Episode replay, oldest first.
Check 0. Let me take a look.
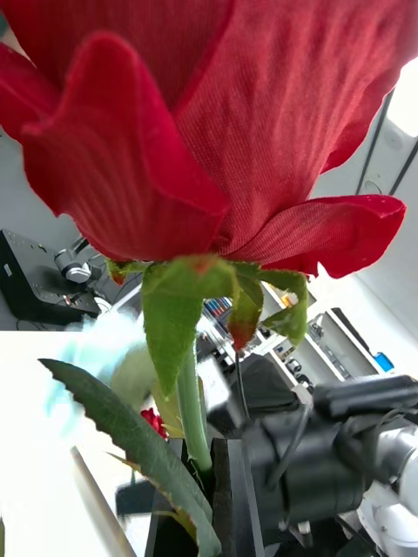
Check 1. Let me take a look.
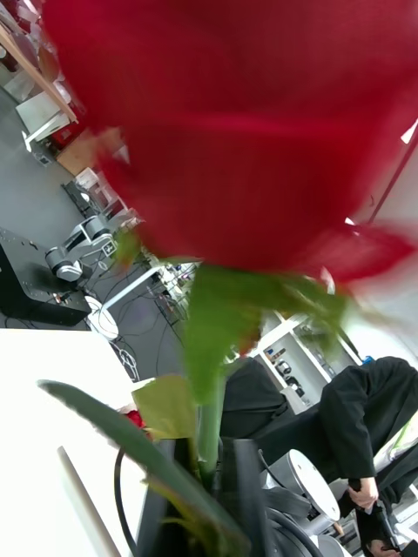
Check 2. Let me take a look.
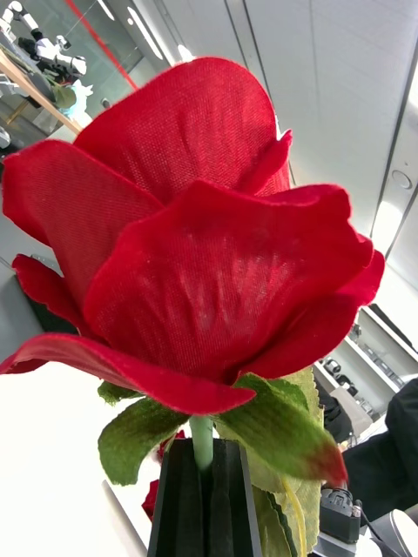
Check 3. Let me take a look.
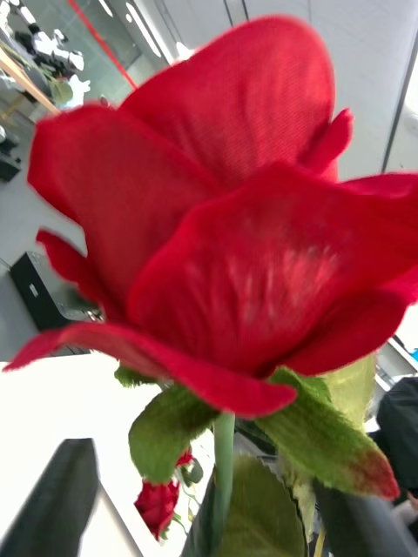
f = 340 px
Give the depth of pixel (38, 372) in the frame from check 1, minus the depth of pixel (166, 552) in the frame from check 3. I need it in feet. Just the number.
0.3
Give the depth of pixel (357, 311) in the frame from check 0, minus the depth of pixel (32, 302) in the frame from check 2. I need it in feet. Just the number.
10.2
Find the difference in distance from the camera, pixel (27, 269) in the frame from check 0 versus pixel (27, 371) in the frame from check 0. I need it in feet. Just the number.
4.8
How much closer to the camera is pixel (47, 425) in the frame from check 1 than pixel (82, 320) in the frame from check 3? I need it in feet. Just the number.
5.1
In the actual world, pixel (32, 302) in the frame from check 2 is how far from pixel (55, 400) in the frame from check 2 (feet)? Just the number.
5.6
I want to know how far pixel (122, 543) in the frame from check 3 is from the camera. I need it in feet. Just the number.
1.7
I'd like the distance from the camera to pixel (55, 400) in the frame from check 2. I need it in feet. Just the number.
2.1
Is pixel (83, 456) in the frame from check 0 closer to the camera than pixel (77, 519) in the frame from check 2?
No.
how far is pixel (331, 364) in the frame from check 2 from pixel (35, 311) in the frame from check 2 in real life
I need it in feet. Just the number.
13.7
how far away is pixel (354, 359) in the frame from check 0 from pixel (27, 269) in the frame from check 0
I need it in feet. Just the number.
14.6
